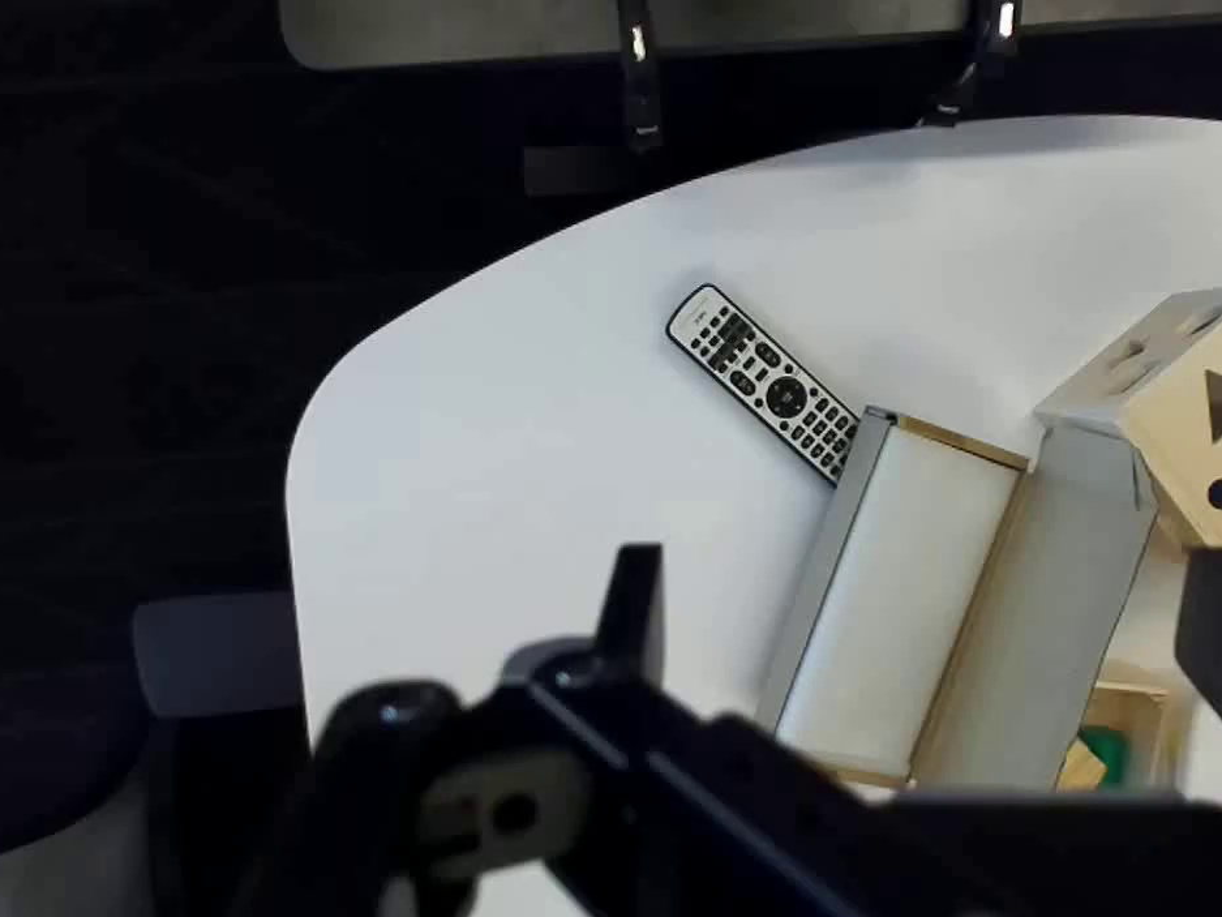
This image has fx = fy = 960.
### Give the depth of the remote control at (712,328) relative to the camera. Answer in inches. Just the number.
27

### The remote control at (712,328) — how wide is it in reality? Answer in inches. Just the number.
2

